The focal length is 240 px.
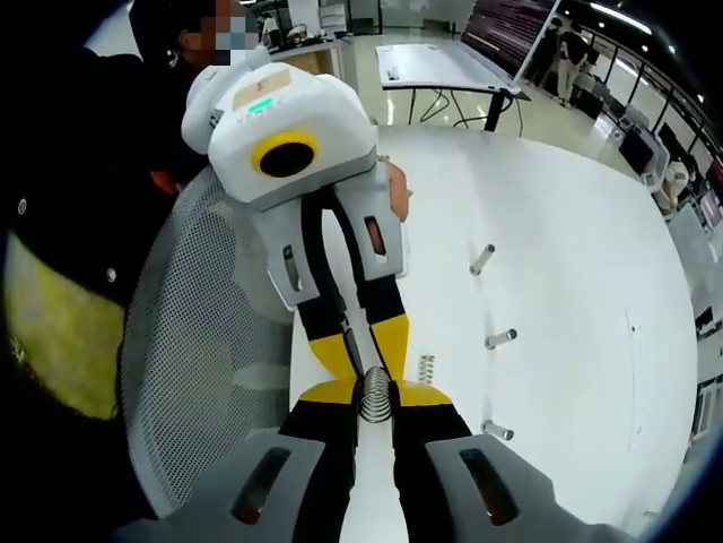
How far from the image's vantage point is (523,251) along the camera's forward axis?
1.002ft

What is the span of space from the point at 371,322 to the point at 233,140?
0.108 metres

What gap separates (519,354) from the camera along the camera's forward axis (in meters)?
0.246

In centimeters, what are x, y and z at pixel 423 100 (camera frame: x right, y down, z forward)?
(51.3, -173.4, 185.8)

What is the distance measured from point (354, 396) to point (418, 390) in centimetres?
2.8

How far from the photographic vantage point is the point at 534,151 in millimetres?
413

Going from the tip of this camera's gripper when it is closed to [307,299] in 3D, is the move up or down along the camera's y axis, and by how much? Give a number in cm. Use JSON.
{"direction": "up", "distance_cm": 4.9}

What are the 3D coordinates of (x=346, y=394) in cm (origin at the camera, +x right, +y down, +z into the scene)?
(-1.1, 5.0, 9.3)

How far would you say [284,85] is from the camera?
2.45 inches

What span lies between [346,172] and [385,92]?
266.4 centimetres

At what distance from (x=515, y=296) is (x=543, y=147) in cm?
45.0

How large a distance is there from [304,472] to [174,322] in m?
0.218

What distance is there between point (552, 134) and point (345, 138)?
2942mm

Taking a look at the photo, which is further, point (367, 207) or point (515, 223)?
point (515, 223)

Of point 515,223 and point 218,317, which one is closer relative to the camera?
point 218,317

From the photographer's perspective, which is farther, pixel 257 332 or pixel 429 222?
pixel 429 222

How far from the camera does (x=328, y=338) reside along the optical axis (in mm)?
128

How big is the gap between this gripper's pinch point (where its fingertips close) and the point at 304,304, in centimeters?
6.2

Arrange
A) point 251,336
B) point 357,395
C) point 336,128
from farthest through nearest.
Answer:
1. point 251,336
2. point 357,395
3. point 336,128

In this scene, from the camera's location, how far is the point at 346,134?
0.082 metres

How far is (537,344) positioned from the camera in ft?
0.815

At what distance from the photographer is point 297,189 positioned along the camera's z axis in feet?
0.368

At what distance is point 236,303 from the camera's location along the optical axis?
24.3 cm

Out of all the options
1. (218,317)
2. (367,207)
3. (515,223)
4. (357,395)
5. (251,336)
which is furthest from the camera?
(515,223)

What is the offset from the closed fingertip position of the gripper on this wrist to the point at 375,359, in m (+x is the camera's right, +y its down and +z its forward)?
(0.001, 0.032, 0.135)

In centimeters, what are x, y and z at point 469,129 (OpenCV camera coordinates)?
(22.5, -33.5, 44.1)

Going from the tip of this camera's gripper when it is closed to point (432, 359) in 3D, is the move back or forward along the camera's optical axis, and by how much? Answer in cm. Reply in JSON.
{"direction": "forward", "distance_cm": 12.7}
